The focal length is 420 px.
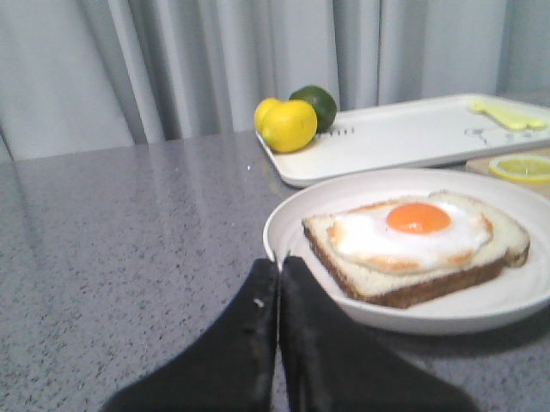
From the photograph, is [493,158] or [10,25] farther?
[10,25]

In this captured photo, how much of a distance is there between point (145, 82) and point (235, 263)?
0.451 m

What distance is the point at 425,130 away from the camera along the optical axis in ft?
1.900

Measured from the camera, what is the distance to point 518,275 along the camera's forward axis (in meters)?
0.259

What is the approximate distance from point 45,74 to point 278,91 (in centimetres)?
36.2

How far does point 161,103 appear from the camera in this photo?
2.310 feet

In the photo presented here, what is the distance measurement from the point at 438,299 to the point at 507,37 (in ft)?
2.240

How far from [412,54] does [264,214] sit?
0.513 m

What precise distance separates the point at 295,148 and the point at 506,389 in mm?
386

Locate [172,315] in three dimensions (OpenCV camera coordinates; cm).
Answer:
(-6.4, 8.0, 26.3)

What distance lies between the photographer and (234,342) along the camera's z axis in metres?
0.076

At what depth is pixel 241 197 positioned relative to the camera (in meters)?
0.430

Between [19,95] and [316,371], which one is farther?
[19,95]

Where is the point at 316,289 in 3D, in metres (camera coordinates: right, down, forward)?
(0.009, 0.024, 0.097)

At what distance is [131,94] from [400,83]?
46.1cm

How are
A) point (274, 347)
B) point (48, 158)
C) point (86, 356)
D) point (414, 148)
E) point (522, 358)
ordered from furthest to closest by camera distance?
point (48, 158) → point (414, 148) → point (86, 356) → point (522, 358) → point (274, 347)

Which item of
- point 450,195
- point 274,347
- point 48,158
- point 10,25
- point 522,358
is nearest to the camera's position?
point 274,347

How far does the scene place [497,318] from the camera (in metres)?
0.196

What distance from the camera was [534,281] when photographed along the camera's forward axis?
0.248 m

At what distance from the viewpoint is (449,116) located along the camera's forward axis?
62.6cm

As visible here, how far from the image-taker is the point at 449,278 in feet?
0.797

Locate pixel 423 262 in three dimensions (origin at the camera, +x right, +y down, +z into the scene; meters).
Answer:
(0.086, 0.044, 0.247)
